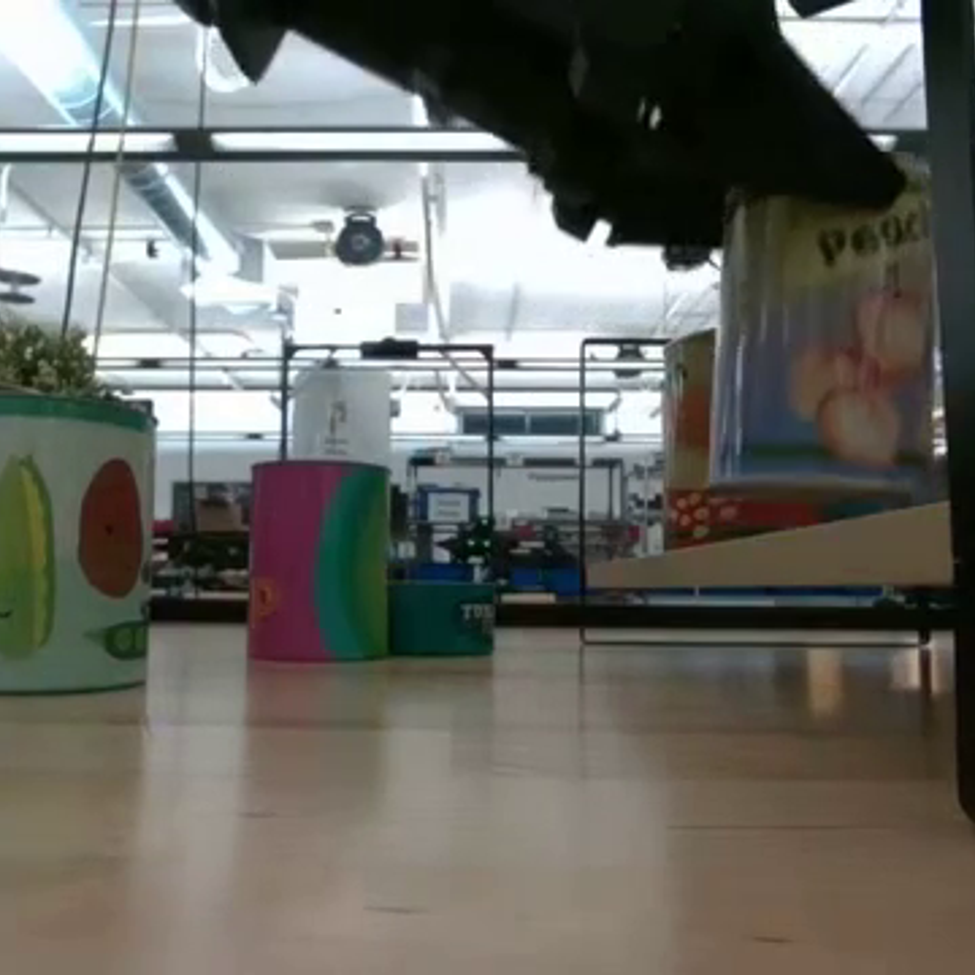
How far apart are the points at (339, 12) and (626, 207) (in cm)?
12.4
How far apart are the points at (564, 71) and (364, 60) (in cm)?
10.8
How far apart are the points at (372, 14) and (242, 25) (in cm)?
4.3
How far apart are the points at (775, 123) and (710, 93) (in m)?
0.02
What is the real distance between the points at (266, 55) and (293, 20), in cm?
1.9
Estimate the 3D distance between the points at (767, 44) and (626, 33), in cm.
5.8
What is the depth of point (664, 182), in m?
0.33
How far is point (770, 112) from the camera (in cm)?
24.2
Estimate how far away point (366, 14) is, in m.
0.28
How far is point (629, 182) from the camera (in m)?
0.34
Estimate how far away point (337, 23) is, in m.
0.28
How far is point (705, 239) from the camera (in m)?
0.33
